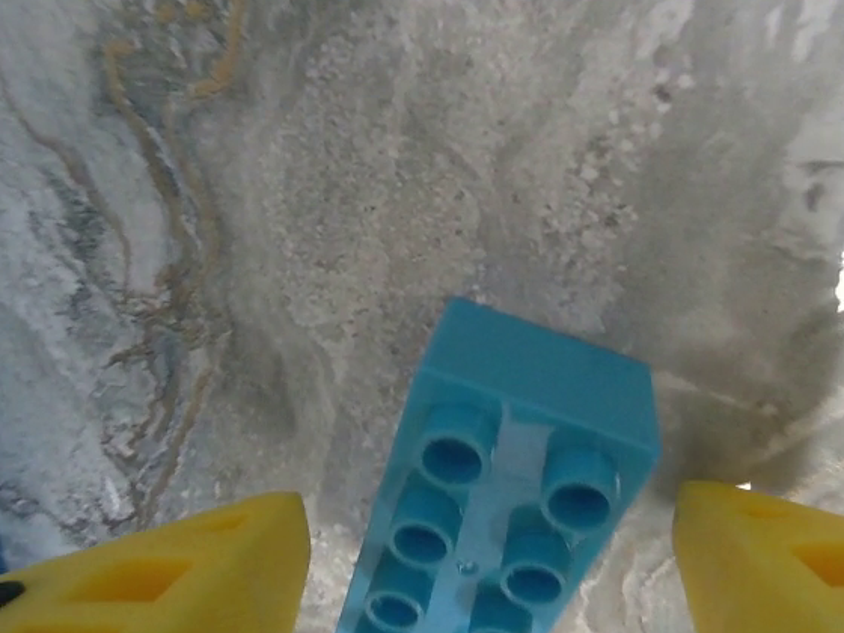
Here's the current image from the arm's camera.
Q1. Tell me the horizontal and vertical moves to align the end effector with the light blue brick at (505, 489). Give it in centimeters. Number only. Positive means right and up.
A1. [0.2, 1.6]

